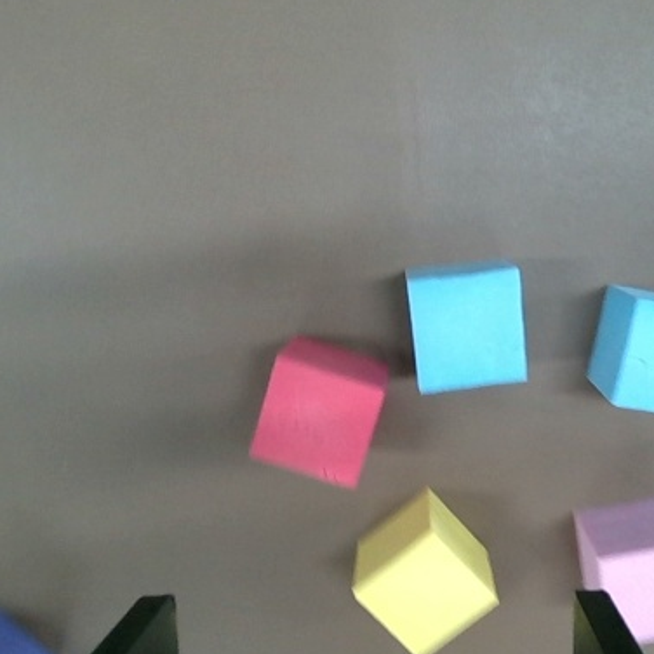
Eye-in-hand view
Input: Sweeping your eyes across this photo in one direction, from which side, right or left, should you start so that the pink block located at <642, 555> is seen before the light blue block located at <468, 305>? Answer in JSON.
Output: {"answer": "right"}
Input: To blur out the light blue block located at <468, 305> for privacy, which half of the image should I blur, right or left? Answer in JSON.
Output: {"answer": "right"}
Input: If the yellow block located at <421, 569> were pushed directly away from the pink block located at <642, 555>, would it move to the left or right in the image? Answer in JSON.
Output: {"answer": "left"}
